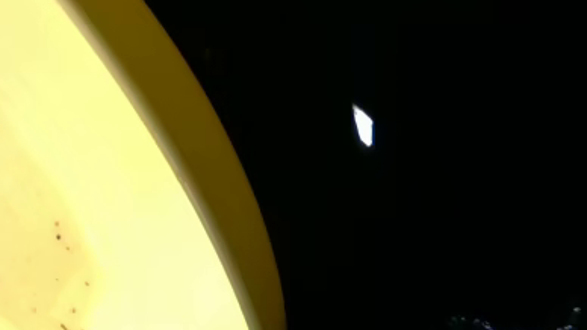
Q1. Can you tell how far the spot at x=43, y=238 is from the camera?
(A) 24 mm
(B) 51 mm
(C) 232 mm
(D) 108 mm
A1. (D)

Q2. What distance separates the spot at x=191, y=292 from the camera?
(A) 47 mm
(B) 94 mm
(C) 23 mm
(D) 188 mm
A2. (B)

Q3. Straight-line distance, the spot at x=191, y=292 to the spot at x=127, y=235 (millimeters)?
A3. 17 mm

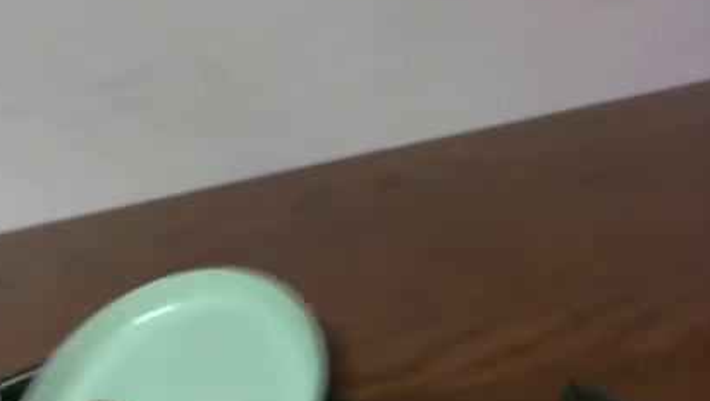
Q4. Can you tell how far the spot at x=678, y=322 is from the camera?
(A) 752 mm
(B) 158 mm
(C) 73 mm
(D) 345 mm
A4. (D)

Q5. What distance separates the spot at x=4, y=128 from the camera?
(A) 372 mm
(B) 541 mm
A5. (B)

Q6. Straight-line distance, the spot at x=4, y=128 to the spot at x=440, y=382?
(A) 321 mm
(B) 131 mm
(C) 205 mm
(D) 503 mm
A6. (D)

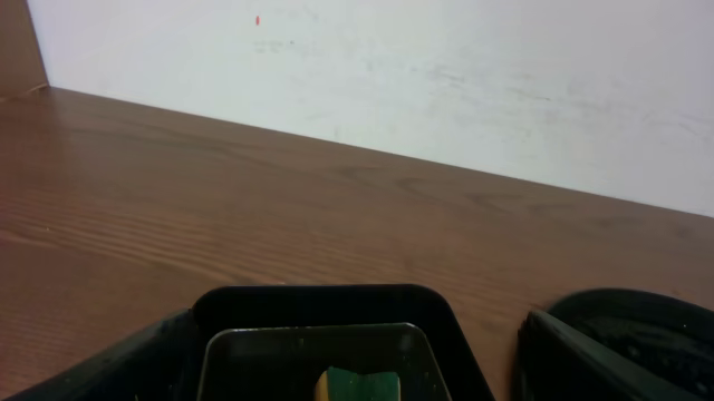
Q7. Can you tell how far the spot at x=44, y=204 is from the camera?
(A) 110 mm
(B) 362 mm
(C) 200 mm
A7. (B)

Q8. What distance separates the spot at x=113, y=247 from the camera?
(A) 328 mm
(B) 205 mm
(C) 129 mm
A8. (A)

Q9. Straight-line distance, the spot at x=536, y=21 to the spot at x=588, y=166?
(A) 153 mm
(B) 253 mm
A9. (B)

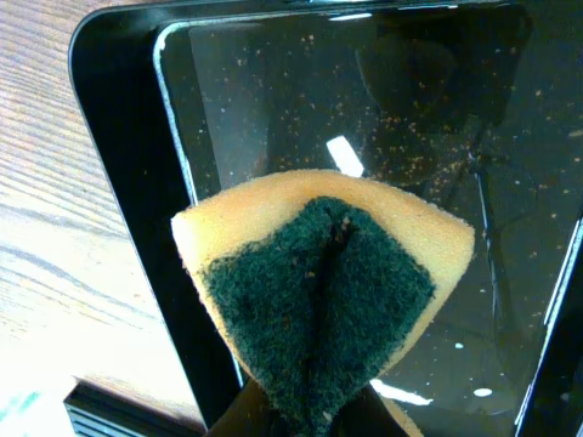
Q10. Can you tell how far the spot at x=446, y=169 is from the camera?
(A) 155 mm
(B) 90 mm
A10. (A)

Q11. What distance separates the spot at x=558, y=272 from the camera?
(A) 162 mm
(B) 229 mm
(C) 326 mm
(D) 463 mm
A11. (A)

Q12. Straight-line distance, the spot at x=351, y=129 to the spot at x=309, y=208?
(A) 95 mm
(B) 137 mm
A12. (A)

